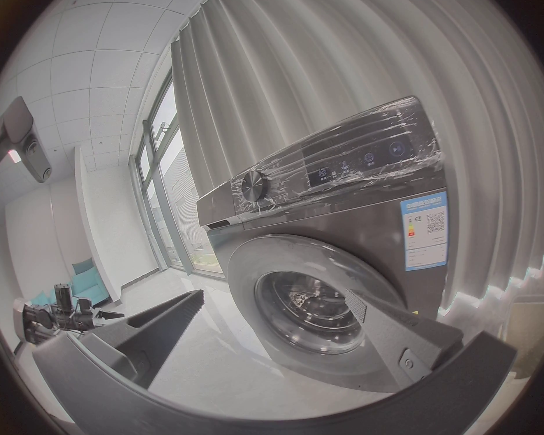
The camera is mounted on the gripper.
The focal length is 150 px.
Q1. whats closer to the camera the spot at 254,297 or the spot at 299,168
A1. spot at 299,168

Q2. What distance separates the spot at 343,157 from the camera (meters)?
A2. 0.185

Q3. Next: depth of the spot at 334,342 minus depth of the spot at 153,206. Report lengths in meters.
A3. -2.565

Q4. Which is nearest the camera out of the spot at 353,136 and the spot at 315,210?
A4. spot at 353,136

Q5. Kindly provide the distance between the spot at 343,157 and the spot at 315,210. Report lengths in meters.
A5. 0.090

